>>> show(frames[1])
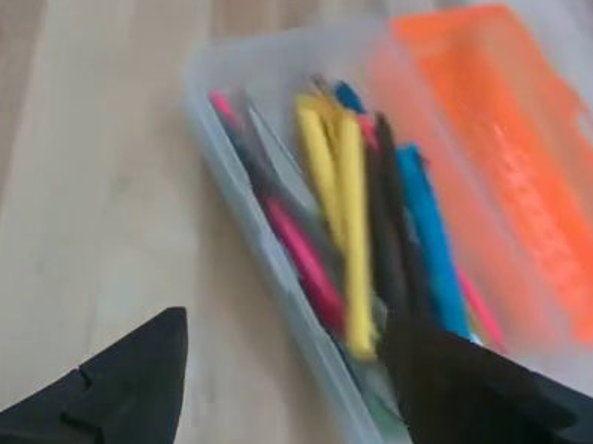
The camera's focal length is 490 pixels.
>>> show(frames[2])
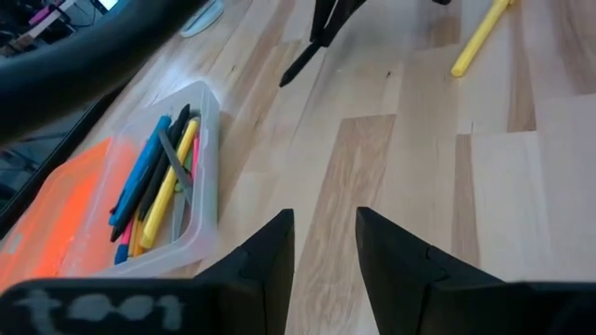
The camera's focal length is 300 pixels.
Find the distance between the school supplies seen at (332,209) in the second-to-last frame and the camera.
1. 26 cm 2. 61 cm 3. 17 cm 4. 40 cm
1
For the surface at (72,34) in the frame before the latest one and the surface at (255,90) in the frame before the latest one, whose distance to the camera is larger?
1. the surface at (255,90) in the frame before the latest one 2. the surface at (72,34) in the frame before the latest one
1
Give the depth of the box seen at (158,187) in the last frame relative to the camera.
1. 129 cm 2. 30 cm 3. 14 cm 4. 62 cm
2
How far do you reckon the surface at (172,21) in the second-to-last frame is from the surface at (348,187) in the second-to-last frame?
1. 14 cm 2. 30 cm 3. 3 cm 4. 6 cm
1
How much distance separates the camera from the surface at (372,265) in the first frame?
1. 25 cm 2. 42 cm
1
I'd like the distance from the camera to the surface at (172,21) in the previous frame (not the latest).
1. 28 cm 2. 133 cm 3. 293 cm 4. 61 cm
1
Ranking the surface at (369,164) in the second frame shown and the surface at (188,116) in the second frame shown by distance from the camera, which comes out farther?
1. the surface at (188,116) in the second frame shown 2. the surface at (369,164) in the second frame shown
1
